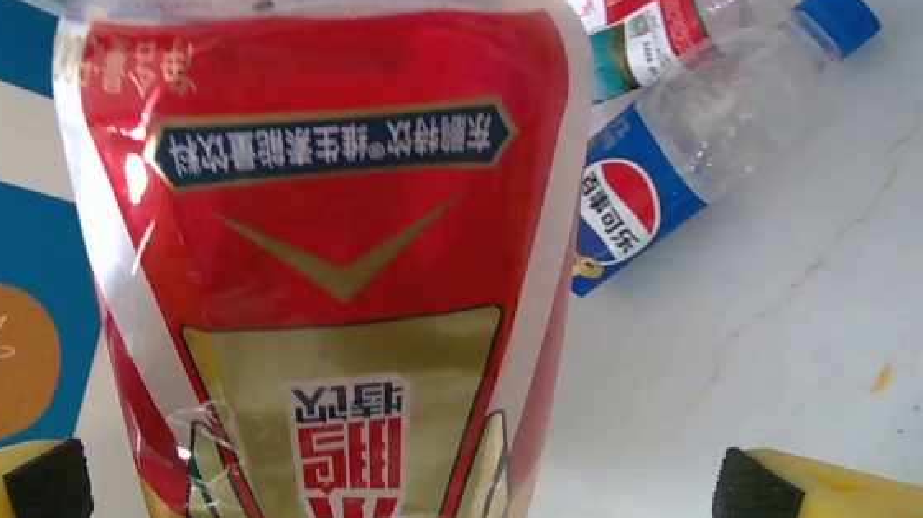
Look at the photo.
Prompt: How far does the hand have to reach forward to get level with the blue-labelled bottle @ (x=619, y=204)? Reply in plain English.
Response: 21.2 centimeters from the fingertips.

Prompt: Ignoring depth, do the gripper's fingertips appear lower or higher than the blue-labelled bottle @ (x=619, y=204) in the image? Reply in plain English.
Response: The gripper's fingertips are lower in the image.

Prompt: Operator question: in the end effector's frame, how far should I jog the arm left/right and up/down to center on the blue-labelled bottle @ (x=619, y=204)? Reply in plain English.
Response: You'd move 10.3 centimeters to the right and 4.7 centimeters down.

